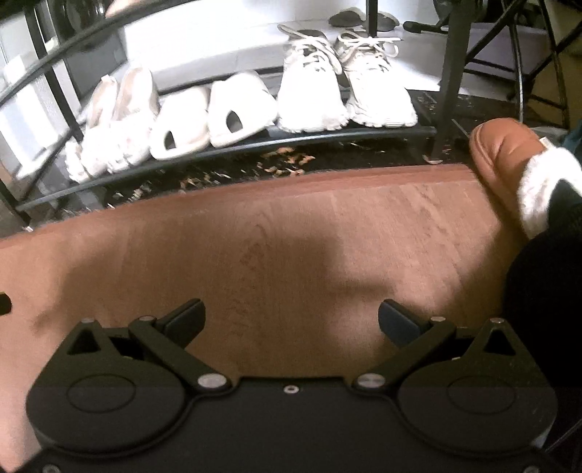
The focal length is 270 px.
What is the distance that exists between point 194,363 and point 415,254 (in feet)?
0.84

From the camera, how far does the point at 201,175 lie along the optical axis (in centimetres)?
36.8

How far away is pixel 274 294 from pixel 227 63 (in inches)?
31.08

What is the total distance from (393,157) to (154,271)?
0.35m

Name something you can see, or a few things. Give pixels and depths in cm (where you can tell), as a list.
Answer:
- tan fleece-lined slipper (509, 163): 25.3 cm
- black metal shoe rack (254, 145): 31.2 cm
- cream open-toe slides (215, 116): 30.3 cm
- reddish wooden floor (291, 233): 29.4 cm
- white lace-up sneakers (378, 91)

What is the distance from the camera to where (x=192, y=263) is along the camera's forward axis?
280mm

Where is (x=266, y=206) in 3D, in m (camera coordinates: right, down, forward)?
(-0.030, -0.037, 0.321)

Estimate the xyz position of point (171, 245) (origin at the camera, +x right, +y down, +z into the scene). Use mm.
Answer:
(-142, 9, 297)

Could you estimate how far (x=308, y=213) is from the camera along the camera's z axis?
308 millimetres

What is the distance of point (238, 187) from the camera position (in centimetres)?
34.5

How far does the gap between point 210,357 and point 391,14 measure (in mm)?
1655

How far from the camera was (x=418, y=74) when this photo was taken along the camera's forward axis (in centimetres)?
58.8

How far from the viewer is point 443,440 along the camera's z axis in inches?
1.31

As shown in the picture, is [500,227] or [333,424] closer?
[333,424]

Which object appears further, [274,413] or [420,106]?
[420,106]

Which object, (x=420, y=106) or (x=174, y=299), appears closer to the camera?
(x=174, y=299)

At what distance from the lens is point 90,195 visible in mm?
379

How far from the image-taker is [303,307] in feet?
0.80
